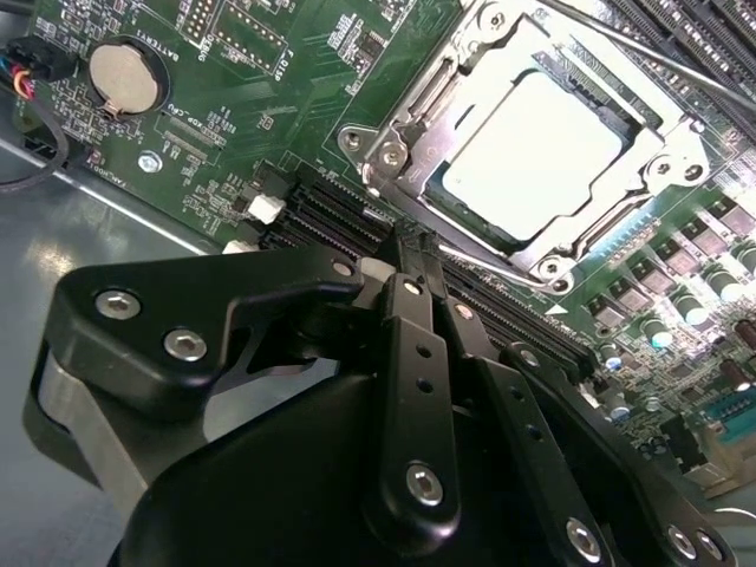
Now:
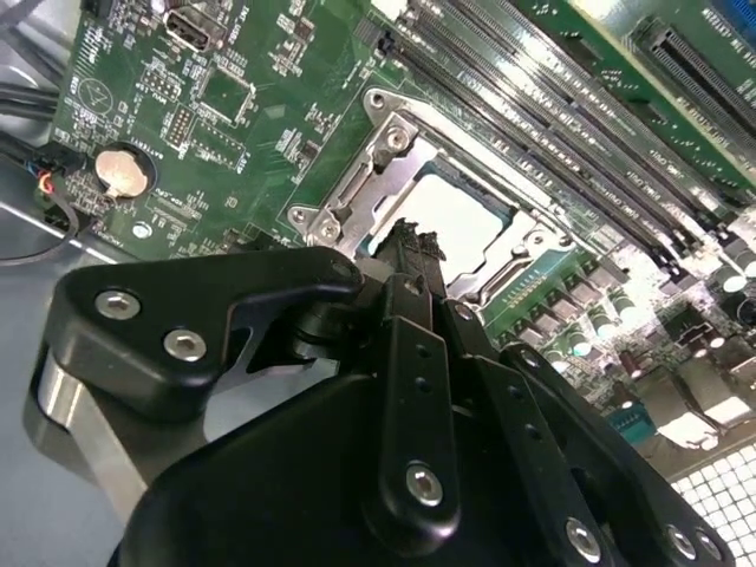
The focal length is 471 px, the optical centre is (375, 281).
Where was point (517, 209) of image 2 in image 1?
[642, 126]
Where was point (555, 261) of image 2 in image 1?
[675, 201]
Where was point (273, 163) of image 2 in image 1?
[323, 65]
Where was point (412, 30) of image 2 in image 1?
out of view
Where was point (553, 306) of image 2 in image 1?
[668, 260]
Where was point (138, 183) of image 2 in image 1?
[146, 94]
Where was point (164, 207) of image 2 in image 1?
[179, 130]
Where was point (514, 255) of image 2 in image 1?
[627, 192]
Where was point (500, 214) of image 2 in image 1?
[617, 133]
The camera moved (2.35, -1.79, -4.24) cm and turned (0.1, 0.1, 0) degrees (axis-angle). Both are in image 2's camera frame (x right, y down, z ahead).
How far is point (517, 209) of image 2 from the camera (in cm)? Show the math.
Same point in image 1: (642, 126)
Lens distortion: small
Corrected for the turn = (642, 126) rotated by (-0.1, -0.1, 0) degrees = (641, 127)
Disparity in x = 641 − 517 = 124 px
Pixels from centre = 641 − 375 = 266 px
Depth = (focal length × move right − pixels from centre × move ahead) / disparity = (471 × 2.35 − 266 × (-4.24)) / 124 = (1106.85 − (-1127.84)) / 124 = 2234.69 / 124 = 18.0 cm
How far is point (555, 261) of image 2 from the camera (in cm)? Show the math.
Same point in image 1: (675, 201)
Lens distortion: small
Corrected for the turn = (675, 201) rotated by (-0.1, -0.1, 0) degrees = (674, 202)
Disparity in x = 674 − 555 = 119 px
Pixels from centre = 674 − 375 = 299 px
Depth = (focal length × move right − pixels from centre × move ahead) / disparity = (471 × 2.35 − 299 × (-4.24)) / 119 = (1106.85 − (-1267.76)) / 119 = 2374.61 / 119 = 20.0 cm
